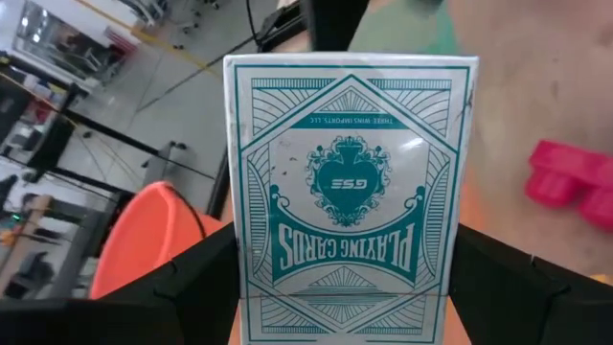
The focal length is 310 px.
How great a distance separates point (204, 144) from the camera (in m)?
2.726

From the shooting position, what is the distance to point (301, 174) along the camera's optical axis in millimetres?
85

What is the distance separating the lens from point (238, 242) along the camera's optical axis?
0.090 m

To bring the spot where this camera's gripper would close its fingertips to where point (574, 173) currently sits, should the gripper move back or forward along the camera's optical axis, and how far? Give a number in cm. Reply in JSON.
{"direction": "forward", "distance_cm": 8.0}

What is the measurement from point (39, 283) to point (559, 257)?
3.275m

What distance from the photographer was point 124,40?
4291mm

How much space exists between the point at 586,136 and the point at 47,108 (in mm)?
2601

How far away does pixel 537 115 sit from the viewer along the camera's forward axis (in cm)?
24.6

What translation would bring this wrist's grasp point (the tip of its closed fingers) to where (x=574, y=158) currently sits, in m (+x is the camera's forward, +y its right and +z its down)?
(0.082, 0.155, -0.030)

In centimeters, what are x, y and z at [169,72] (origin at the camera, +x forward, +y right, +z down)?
(391.7, -177.6, -131.6)

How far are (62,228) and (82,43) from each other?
305.7 centimetres

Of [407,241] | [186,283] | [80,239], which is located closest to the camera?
[186,283]

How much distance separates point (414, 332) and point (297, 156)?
67 millimetres

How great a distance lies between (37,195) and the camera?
6.931 feet

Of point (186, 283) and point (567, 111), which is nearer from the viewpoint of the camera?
point (186, 283)

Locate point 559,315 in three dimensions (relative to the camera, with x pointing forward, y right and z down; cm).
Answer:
(5.7, 4.6, 2.6)

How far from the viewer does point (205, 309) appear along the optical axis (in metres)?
0.072

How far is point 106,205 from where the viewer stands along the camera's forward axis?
90.34 inches

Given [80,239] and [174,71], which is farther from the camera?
[174,71]

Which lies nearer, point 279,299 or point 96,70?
point 279,299

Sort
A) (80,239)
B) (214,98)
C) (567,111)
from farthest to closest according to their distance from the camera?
(214,98) > (80,239) > (567,111)

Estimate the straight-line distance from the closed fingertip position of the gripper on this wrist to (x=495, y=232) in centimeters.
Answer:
18.1

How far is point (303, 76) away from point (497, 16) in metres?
0.327

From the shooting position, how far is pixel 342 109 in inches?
3.19

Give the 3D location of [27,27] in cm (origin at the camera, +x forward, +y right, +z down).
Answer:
(380.0, -347.2, -183.4)

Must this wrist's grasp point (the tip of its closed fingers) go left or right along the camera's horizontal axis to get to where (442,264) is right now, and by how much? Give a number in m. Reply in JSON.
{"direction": "right", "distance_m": 0.029}
